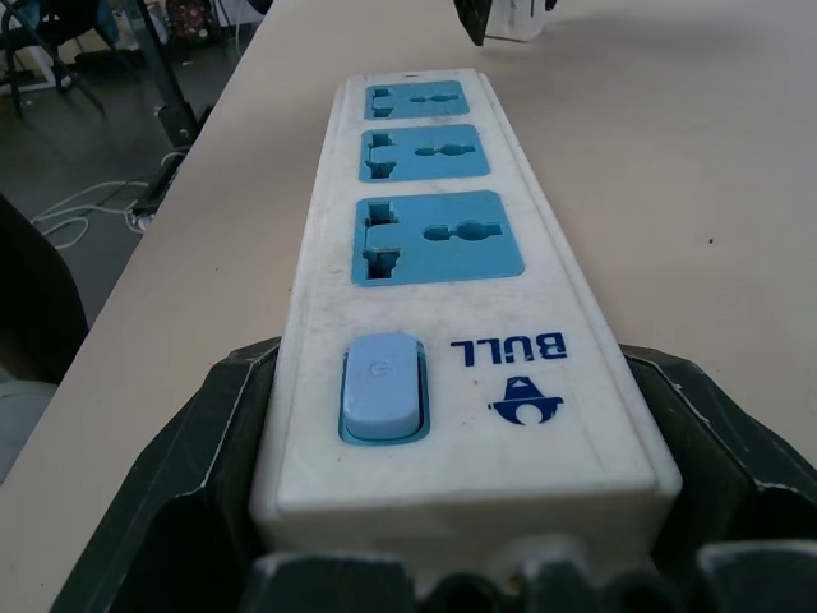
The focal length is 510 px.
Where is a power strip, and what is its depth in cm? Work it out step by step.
Location: (439, 268)
Opposite edges: (292, 295), (624, 362)
Size in pixels = sqrt((624 - 292)**2 + (362 - 295)**2) = 339 px
Actual size ~ 5.8 cm
Depth = focal length * actual size / size in pixels = 510 * 5.8 / 339 = 8.7 cm
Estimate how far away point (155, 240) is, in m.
0.209
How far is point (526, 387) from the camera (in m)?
0.072
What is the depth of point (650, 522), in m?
0.065
